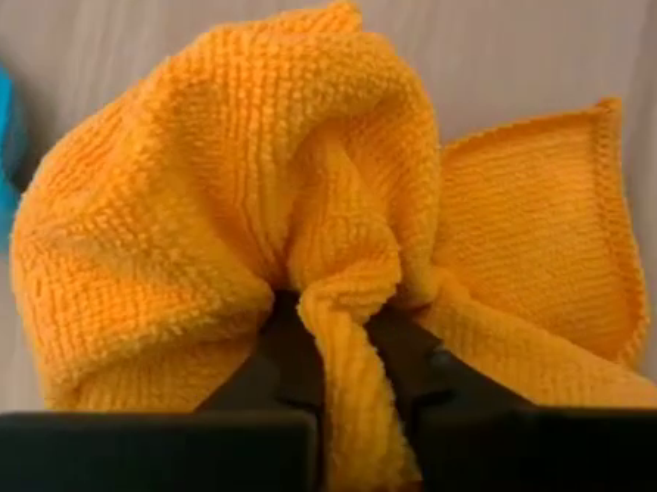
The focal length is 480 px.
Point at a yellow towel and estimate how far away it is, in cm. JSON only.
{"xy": [248, 183], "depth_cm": 8.7}
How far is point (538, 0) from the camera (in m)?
0.116
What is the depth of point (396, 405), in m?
0.063
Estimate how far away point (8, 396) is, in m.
0.125
